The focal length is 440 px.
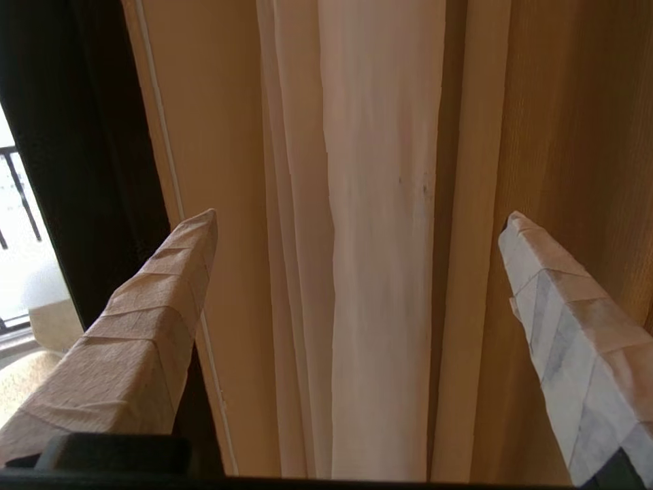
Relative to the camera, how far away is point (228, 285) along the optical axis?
1.375ft

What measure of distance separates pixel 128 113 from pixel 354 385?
319mm

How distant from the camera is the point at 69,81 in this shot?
1.294 feet

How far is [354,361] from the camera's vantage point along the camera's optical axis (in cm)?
32.1

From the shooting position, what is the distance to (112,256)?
0.457 m

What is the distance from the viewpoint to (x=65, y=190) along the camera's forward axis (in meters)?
0.424

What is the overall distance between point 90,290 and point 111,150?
15.2 cm

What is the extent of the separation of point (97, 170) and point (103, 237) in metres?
0.069

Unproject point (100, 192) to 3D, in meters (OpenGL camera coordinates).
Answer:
(-0.224, 0.052, -0.433)

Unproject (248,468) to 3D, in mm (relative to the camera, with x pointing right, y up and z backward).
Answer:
(-89, -258, -497)

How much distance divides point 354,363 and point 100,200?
0.302 m

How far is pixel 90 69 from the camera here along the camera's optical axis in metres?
0.393

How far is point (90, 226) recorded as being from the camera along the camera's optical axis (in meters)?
0.441

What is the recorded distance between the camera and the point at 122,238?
45.5cm

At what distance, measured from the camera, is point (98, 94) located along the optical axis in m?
0.401

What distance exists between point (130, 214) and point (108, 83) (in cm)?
12.5

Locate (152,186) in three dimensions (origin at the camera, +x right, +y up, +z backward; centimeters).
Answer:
(-17.2, 5.7, -43.3)
